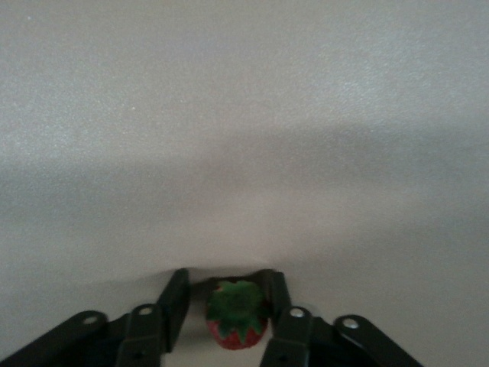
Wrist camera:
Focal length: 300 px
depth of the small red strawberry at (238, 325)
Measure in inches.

5.2 inches.

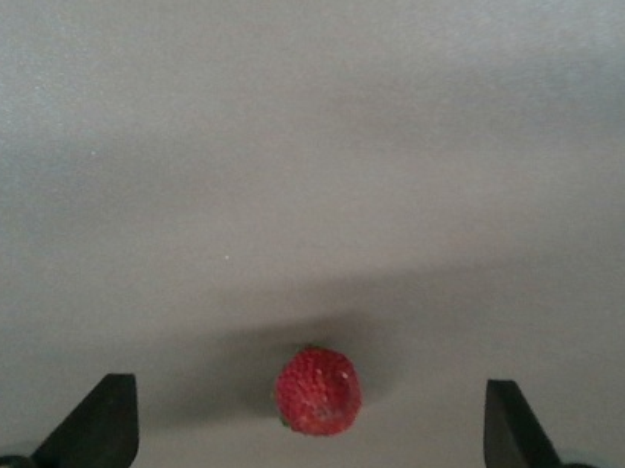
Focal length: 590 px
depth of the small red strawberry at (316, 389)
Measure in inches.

7.9 inches.

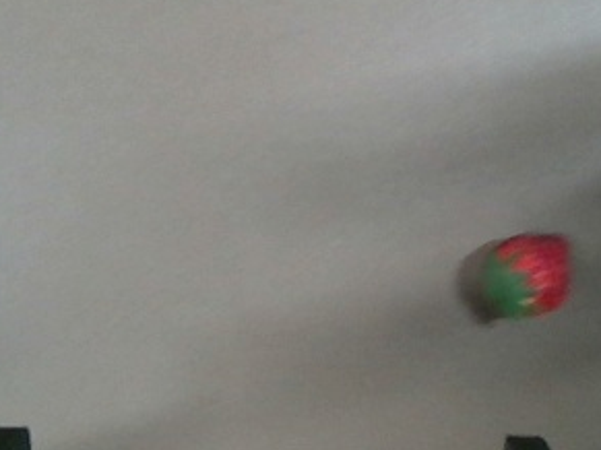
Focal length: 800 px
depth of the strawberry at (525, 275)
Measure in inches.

11.7 inches.

